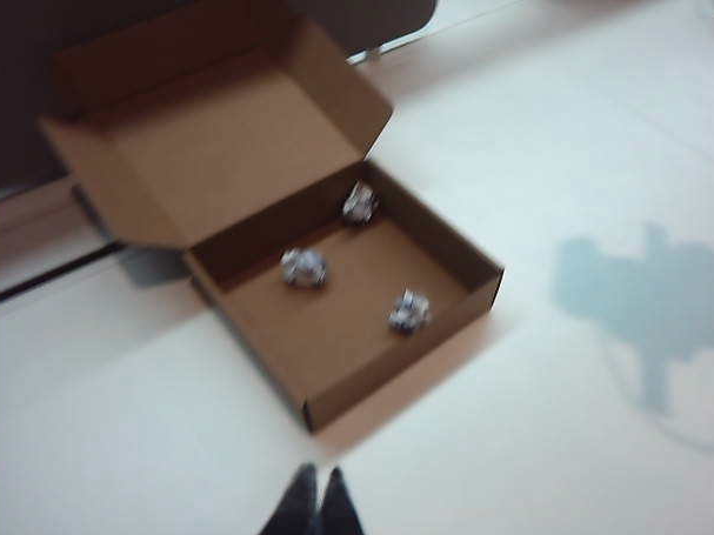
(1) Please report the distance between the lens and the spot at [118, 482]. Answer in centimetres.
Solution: roughly 41.4 centimetres
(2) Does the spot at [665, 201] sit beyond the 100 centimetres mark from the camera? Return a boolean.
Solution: false
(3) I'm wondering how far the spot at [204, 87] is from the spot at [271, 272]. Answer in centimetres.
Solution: roughly 20.7 centimetres
